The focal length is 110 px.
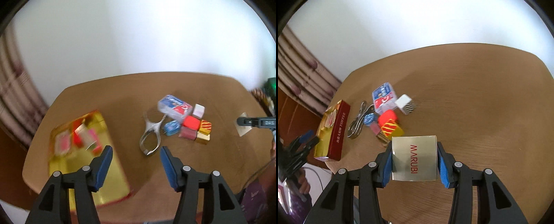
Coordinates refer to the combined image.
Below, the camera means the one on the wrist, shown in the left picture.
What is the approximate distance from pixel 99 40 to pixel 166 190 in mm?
615

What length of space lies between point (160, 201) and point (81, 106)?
393 mm

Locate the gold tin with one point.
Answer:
(107, 172)

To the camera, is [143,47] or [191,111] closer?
[191,111]

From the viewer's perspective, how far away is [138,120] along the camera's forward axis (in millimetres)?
289

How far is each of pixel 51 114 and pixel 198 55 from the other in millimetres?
820

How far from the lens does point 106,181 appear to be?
18.7 cm

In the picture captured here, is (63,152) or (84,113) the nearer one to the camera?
(63,152)

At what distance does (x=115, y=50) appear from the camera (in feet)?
1.463

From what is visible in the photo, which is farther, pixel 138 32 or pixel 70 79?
pixel 70 79

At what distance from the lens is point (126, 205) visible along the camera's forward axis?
150 millimetres

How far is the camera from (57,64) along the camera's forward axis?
1.417 ft

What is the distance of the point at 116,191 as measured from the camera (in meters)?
0.172

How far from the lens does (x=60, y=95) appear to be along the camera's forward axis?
468mm

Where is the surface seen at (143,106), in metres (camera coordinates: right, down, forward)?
(0.022, -0.039, 0.327)

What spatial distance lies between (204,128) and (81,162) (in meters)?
0.306

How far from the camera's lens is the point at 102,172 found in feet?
0.252

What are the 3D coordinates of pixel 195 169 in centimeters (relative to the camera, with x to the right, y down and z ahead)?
(12.4, 10.7, 18.1)
